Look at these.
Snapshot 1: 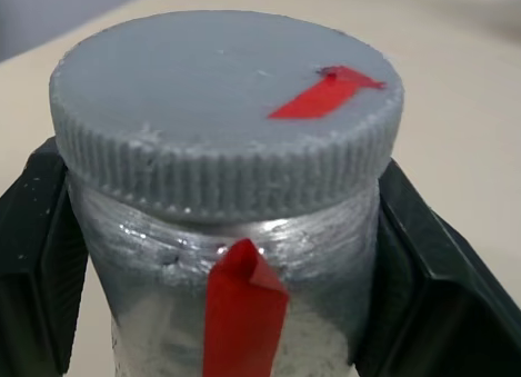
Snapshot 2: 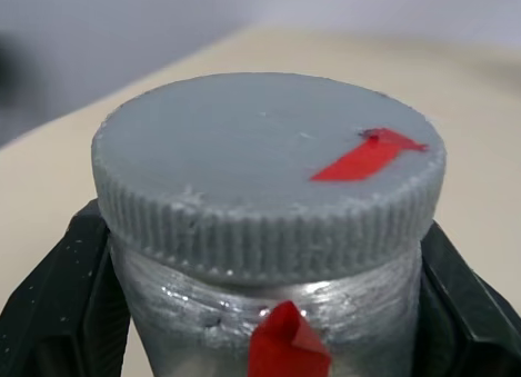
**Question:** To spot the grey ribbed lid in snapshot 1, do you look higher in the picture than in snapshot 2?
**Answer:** Yes

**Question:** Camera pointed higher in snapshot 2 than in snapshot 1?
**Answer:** Yes

